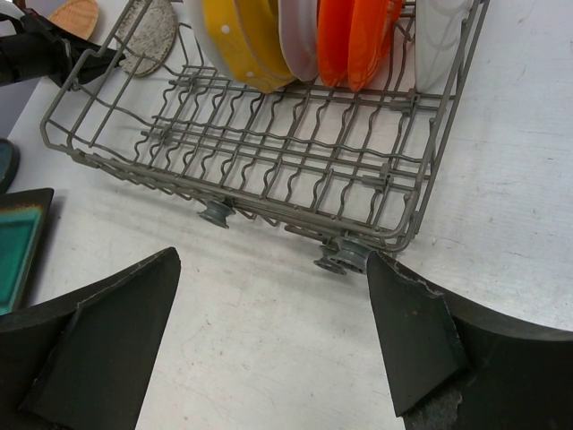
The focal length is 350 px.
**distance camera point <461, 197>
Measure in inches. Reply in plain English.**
Depth: 11.8 in.

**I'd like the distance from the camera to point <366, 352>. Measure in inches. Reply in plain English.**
Depth: 11.3 in.

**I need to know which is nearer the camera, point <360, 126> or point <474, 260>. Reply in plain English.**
Point <474, 260> is closest.

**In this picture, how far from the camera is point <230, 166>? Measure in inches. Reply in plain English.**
Point <230, 166> sits about 15.6 in away.

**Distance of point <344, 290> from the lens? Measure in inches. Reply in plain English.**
Estimated at 12.2 in.

